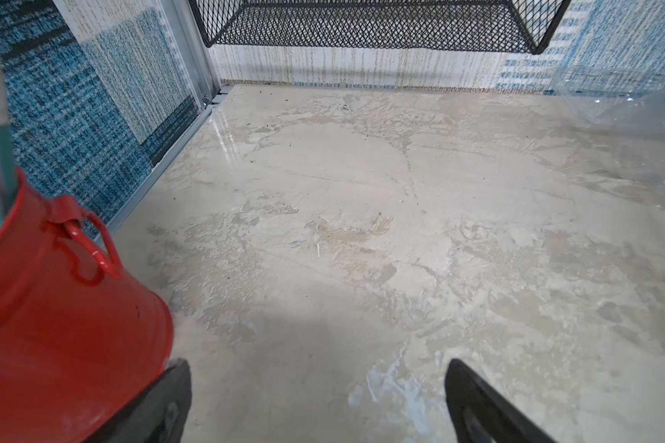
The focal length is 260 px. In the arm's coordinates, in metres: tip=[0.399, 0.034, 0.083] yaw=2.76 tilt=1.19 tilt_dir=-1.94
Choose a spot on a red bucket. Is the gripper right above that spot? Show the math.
Red bucket: pixel (63, 319)
Going straight down, the gripper lands at: (325, 402)
Offset right in the picture ≈ -0.104 m
Offset up in the picture ≈ 0.018 m
Picture right, in the arm's axes = (cos(yaw), sin(yaw)) = (cos(2.76), sin(2.76)) = (-0.928, 0.372)
Picture up, in the arm's axes = (-sin(yaw), cos(yaw)) = (-0.372, -0.928)
Move = offset right * picture right + offset up * picture up = -0.104 * (-0.928, 0.372) + 0.018 * (-0.372, -0.928) = (0.090, -0.055) m
New position = tip + move = (0.399, 0.034) + (0.090, -0.055) = (0.489, -0.021) m
Distance to move = sqrt(0.090^2 + (-0.055)^2) = 0.105 m
Lined up (within 0.02 m)? 0.105 >= 0.02, so no
